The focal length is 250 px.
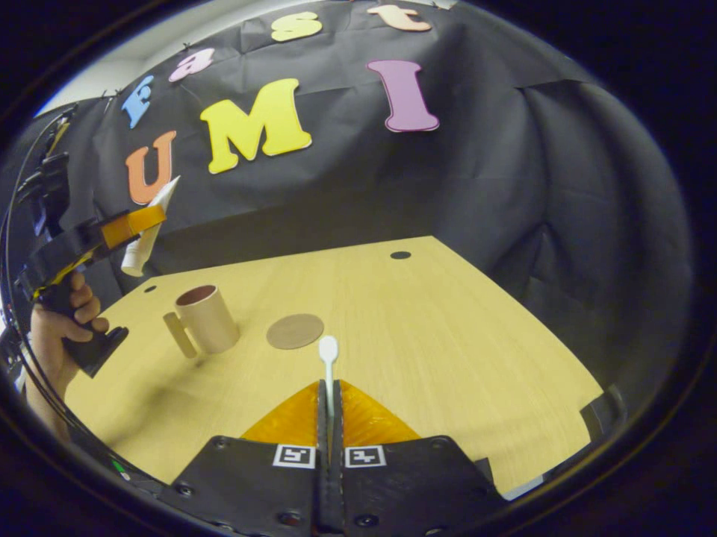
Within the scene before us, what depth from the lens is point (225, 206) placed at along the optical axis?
0.668 m

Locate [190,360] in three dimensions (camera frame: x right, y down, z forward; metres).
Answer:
(-0.259, 0.163, 0.281)

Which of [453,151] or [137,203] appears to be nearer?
[453,151]

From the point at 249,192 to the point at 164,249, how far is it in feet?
1.529

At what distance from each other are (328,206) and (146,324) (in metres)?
0.620

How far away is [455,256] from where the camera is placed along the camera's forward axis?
56.4 cm

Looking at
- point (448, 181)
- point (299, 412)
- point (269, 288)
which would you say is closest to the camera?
point (299, 412)

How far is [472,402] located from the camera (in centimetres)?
18.6

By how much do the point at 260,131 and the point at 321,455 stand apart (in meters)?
0.816

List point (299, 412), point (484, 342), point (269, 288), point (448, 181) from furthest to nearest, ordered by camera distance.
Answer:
point (448, 181)
point (269, 288)
point (484, 342)
point (299, 412)

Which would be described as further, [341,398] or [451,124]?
[451,124]

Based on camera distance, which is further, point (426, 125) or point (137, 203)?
point (137, 203)

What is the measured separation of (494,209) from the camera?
0.627 metres

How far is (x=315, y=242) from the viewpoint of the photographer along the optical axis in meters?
0.738

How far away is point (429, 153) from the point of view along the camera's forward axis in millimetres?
588

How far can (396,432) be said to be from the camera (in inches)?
3.19

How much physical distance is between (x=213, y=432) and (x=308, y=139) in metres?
0.760

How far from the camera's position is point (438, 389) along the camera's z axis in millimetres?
213

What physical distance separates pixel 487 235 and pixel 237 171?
81.0cm

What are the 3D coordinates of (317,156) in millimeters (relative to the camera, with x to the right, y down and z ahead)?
(-110, -363, 614)

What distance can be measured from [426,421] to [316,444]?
0.513 ft

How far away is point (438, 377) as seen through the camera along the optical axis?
23.0 cm

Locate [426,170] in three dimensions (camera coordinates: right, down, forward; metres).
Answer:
(0.200, -0.316, 0.616)
